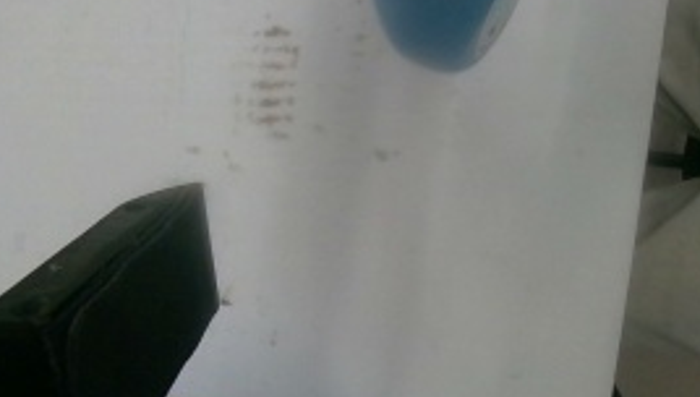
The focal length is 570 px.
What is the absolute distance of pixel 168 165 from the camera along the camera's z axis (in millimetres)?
390

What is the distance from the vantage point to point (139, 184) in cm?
39.5

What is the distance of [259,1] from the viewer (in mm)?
368

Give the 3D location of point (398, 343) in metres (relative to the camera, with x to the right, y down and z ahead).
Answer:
(0.032, 0.094, 0.366)

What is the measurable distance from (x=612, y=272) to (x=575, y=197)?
0.171ft

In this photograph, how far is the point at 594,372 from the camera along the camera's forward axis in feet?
1.119

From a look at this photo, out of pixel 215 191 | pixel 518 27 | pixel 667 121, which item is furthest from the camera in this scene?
pixel 667 121

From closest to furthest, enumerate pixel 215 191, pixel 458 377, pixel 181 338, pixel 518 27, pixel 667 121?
pixel 181 338 → pixel 518 27 → pixel 458 377 → pixel 215 191 → pixel 667 121

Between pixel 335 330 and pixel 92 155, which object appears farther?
pixel 92 155

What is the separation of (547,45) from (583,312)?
0.545 ft

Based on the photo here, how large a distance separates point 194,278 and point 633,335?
473 mm

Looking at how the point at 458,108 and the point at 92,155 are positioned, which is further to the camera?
the point at 92,155

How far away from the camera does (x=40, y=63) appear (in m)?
0.403

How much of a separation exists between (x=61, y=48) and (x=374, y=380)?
1.000ft

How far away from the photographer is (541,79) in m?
0.334

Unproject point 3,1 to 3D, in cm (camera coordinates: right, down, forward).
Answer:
(-23.3, -13.4, 40.5)

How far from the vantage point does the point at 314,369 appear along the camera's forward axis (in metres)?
0.379

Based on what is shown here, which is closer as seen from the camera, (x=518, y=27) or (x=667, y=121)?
(x=518, y=27)

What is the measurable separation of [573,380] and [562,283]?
6.2 cm

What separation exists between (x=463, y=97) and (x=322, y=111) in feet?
0.295

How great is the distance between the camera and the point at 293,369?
0.382 metres

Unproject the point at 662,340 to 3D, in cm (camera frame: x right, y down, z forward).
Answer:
(26.4, 12.1, 45.3)

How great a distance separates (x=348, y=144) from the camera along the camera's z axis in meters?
0.363
